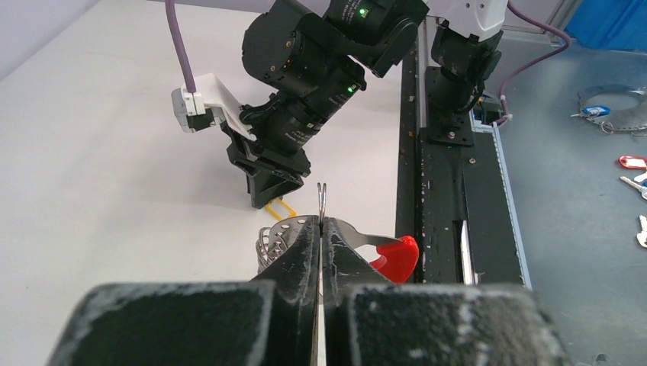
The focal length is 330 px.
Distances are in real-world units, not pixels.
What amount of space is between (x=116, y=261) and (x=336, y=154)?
12.59 inches

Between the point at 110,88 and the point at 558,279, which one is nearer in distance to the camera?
the point at 558,279

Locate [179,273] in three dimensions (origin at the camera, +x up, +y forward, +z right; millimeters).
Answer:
(-105, 383, -171)

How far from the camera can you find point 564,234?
0.428 meters

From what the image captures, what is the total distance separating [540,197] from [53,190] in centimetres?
67.8

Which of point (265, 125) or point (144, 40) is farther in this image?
point (144, 40)

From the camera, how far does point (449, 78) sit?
0.510m

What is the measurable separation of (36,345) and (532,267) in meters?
0.559

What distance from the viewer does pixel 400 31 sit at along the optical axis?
11.03 inches

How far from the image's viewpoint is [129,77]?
593mm

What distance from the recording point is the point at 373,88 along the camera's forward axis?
1.970 ft

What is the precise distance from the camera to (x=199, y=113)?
0.295 m

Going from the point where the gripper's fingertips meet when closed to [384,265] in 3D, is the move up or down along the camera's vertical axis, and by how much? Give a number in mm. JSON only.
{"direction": "down", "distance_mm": 26}

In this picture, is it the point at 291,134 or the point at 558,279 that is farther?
the point at 558,279

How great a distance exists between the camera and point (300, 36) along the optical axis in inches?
9.94

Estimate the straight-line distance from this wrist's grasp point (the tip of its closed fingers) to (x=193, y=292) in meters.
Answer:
0.116

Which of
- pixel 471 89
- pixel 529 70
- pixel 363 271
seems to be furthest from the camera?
pixel 529 70

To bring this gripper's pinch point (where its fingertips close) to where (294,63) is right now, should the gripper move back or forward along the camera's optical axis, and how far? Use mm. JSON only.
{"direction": "forward", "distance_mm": 112}

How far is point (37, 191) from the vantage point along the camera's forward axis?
1.454 feet

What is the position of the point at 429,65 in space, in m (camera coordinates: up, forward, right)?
(0.234, 0.640, 0.205)

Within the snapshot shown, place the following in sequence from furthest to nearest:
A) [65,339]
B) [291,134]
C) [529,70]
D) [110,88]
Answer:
[529,70] > [110,88] > [291,134] > [65,339]

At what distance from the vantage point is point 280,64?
0.259 m

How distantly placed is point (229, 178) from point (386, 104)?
0.297 meters

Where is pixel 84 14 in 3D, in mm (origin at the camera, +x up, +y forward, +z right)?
(372, 712, -528)

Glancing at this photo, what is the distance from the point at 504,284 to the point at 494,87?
390 mm

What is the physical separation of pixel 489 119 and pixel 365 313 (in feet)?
1.972

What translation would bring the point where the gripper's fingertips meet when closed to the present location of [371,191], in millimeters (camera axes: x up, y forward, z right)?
(7, 313, 66)
